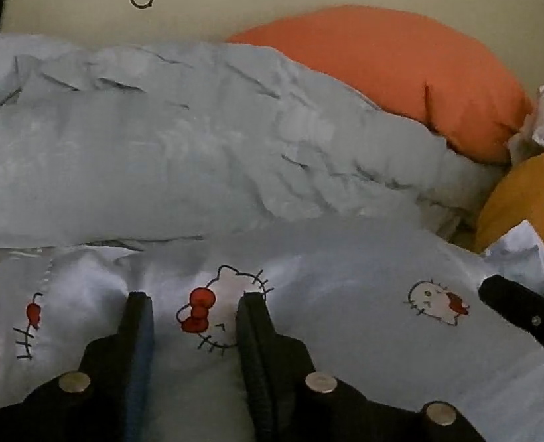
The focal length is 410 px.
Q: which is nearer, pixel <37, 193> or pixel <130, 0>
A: pixel <37, 193>
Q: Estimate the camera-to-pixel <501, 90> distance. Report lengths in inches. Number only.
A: 25.3
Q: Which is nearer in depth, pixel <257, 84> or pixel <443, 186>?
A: pixel <257, 84>
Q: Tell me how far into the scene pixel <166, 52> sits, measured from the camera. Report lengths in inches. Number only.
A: 15.6
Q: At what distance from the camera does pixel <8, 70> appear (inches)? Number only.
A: 13.2
